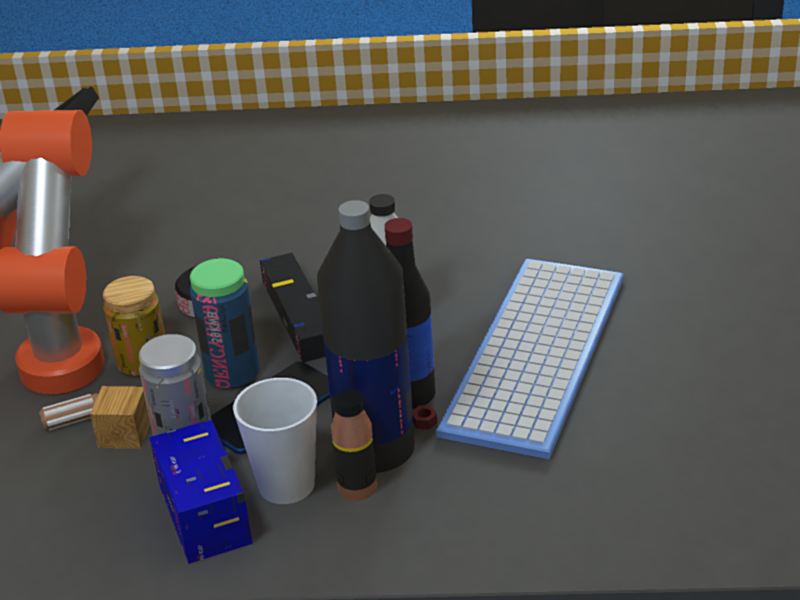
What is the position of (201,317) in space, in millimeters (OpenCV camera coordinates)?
(-227, 20, 1593)

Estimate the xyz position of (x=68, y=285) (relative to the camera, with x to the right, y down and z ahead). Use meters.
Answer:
(-0.380, -0.017, 1.596)

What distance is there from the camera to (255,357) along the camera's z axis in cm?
164.8

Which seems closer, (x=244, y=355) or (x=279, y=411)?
(x=279, y=411)

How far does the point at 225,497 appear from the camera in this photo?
4.564 ft

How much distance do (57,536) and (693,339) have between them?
77.3cm

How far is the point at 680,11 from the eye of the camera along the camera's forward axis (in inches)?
97.90

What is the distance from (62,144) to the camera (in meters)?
1.603

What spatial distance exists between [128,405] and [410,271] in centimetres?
35.2

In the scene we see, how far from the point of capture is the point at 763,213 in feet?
6.231

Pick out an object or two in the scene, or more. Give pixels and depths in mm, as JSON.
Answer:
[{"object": "screwdriver", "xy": [67, 412], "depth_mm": 1600}, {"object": "block", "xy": [120, 417], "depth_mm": 1548}]

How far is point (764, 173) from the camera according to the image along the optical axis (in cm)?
198.6

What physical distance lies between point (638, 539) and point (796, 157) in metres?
0.825

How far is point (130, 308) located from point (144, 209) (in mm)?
412

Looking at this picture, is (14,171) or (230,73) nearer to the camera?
(14,171)

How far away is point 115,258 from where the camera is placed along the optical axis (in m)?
1.902

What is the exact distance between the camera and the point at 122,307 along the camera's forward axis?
1620mm

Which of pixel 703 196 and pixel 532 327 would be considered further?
pixel 703 196
